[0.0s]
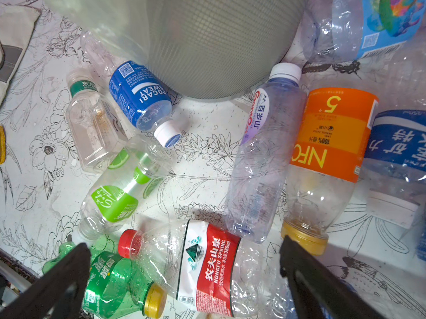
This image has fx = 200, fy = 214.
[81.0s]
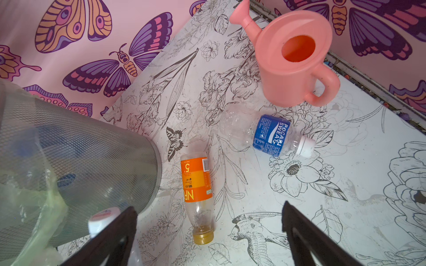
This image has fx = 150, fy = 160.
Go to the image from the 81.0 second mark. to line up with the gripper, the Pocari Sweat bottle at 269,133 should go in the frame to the left.
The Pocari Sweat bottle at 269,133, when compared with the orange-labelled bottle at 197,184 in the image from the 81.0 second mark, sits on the right.
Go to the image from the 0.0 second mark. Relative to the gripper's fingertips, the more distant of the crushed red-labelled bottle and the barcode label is the barcode label.
